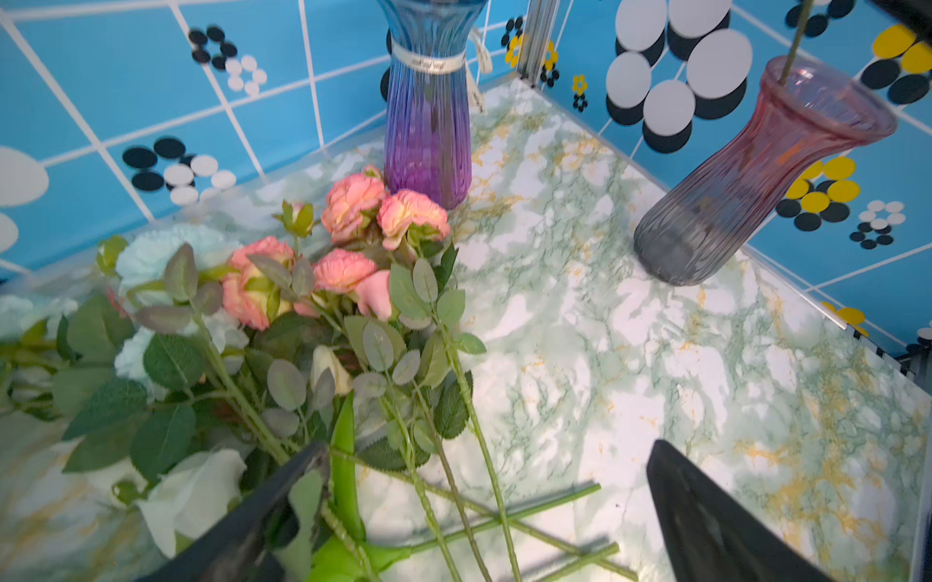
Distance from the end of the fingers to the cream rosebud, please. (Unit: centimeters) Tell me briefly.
From the fingertips, the distance to the cream rosebud comes to 22 centimeters.
